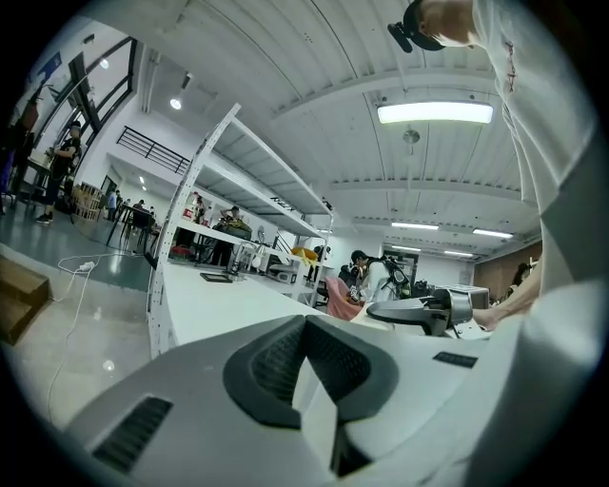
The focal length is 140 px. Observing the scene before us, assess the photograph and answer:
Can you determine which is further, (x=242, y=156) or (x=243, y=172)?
(x=243, y=172)

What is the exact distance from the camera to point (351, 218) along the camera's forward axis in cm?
466.0

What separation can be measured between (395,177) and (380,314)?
117.45 inches

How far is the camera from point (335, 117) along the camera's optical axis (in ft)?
4.958

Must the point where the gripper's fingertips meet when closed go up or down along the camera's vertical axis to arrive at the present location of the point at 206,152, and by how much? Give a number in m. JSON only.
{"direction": "up", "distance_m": 0.612}

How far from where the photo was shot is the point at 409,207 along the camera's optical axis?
306.3cm

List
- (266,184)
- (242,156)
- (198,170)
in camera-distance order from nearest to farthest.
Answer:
(198,170)
(242,156)
(266,184)

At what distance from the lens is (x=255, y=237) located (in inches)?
187.31

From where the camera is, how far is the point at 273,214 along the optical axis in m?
1.600

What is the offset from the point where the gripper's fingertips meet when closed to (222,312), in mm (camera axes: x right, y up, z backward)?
(-257, -163, -268)

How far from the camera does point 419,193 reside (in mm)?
2430

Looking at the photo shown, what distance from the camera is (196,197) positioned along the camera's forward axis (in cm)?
82.9

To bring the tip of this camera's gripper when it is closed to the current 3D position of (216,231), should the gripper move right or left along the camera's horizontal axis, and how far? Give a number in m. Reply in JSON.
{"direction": "left", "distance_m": 0.580}

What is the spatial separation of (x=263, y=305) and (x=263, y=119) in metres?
2.154

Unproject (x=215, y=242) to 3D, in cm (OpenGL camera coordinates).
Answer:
(-184.0, -0.5, -272.1)

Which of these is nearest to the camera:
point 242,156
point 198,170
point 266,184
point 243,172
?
point 198,170

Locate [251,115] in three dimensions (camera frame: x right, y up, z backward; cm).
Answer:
(-68.0, 165.9, -145.5)

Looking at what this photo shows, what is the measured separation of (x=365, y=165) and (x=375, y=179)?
0.420 m

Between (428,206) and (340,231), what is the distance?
314.9 centimetres

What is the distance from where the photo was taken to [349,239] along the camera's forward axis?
524.1 centimetres

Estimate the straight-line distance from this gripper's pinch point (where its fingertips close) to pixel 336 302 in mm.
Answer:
1808

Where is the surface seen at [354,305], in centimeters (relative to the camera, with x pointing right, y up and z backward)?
(61.0, -77.1, -158.5)

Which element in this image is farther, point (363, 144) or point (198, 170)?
point (363, 144)

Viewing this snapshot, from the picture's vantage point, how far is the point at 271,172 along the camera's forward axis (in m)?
1.468

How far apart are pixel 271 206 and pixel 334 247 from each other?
4.428 metres

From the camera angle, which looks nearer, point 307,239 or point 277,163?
point 277,163

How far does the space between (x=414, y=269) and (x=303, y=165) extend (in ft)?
19.755
